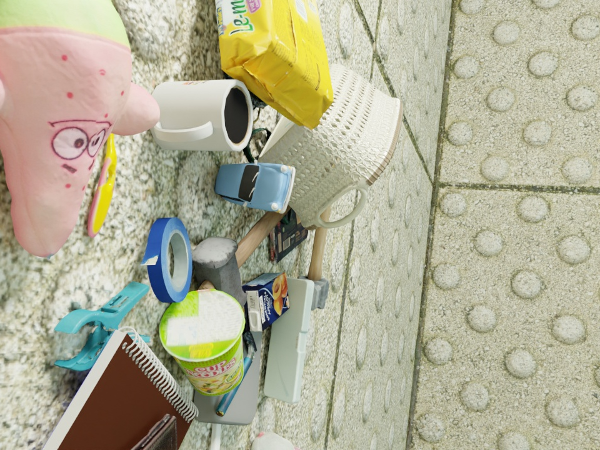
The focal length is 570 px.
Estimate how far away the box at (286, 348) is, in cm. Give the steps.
Opposite edges: (297, 278), (281, 401)
Physical span across the line of sight ~ 20.7 cm
Span in the image = sqrt((297 - 281)**2 + (401 - 278)**2) = 124 px
Depth = focal length * physical span / span in the image = 570 * 20.7 / 124 = 95.2 cm
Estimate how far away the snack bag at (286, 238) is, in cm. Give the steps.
Opposite edges: (270, 260), (307, 229)
Physical span across the line of sight ~ 8.4 cm
Span in the image = sqrt((307 - 270)**2 + (260 - 229)**2) = 48 px
Depth = focal length * physical span / span in the image = 570 * 8.4 / 48 = 99.8 cm
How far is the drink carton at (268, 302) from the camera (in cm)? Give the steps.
Opposite edges: (257, 276), (277, 318)
Physical span across the line of sight ~ 7.0 cm
Span in the image = sqrt((277 - 257)**2 + (318 - 276)**2) = 47 px
Depth = focal length * physical span / span in the image = 570 * 7.0 / 47 = 84.9 cm
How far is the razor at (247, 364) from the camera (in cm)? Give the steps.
Opposite edges: (251, 332), (220, 416)
Physical span across the line of sight ~ 12.3 cm
Span in the image = sqrt((251 - 220)**2 + (416 - 332)**2) = 90 px
Depth = focal length * physical span / span in the image = 570 * 12.3 / 90 = 77.9 cm
